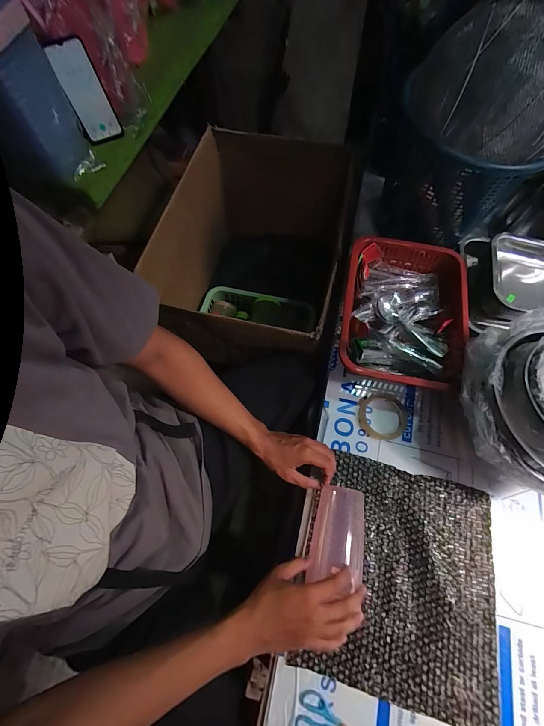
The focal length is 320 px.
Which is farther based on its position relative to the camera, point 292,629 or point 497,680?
point 497,680

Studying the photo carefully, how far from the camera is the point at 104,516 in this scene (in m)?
0.340

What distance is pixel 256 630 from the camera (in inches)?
15.56

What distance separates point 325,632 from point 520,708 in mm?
364

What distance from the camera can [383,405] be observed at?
66.6 cm

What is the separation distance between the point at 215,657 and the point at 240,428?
0.283m

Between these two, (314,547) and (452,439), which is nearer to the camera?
(314,547)

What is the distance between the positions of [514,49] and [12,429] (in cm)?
78.4

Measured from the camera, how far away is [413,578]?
55.4 cm

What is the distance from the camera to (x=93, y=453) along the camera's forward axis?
330 millimetres

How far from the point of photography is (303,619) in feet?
1.338

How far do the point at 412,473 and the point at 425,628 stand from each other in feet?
0.795

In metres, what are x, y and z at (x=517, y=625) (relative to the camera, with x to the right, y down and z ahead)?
(0.409, 0.437, 0.533)

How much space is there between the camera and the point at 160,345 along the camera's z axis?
443 mm

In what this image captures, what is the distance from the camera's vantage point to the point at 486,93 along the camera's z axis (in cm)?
51.1

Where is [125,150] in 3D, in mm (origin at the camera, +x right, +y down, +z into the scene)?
(-308, -449, 675)

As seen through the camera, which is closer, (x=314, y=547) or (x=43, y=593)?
(x=43, y=593)

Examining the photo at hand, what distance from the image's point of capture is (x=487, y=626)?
0.529 m

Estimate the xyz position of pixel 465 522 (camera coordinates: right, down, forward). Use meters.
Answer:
(0.358, 0.295, 0.591)

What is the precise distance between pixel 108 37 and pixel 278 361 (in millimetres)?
679

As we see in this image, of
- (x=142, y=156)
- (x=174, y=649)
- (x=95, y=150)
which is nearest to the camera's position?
(x=174, y=649)

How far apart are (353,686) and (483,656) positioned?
214 mm

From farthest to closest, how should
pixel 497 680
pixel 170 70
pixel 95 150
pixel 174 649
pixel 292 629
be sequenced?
pixel 170 70 → pixel 95 150 → pixel 497 680 → pixel 292 629 → pixel 174 649
